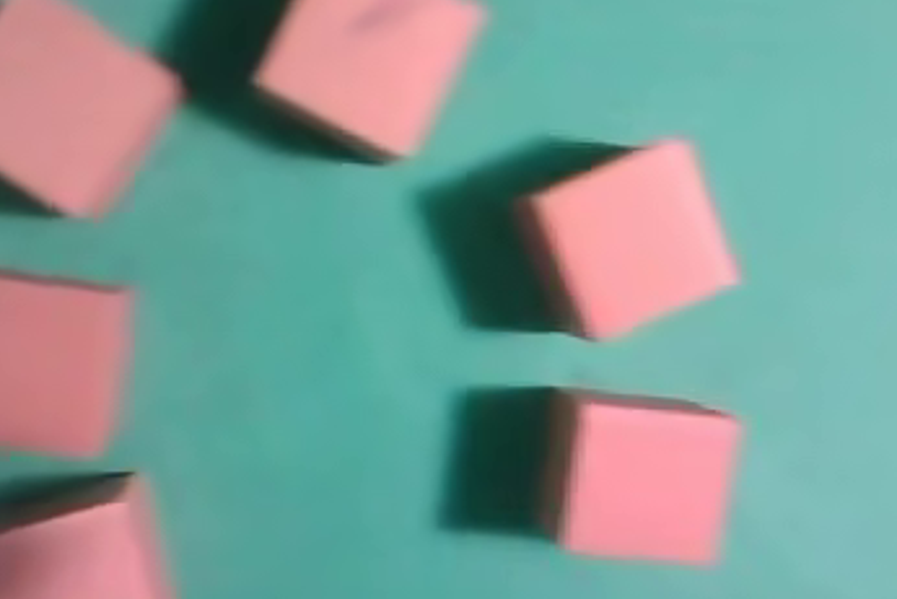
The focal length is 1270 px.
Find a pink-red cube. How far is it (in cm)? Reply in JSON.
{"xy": [32, 351], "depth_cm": 22.5}
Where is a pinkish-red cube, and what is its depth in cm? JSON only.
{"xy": [66, 579], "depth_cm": 22.9}
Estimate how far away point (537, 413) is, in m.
0.272
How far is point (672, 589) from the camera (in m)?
0.282
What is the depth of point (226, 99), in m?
0.258
